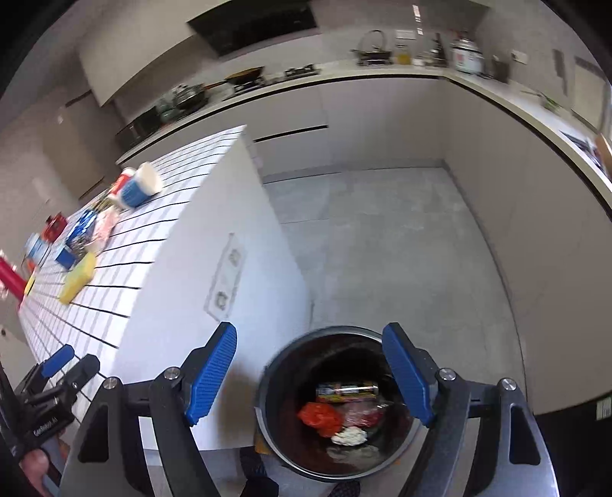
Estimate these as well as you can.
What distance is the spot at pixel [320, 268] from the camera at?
It's about 49.8 in away.

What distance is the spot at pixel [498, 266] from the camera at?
It's about 36.8 in away.

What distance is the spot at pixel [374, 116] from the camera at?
It's about 52.4 in away.

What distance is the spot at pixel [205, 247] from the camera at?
It's about 15.1 in away.

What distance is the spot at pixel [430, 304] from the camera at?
It's about 39.0 in away.

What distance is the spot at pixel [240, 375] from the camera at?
It's about 18.4 in away.

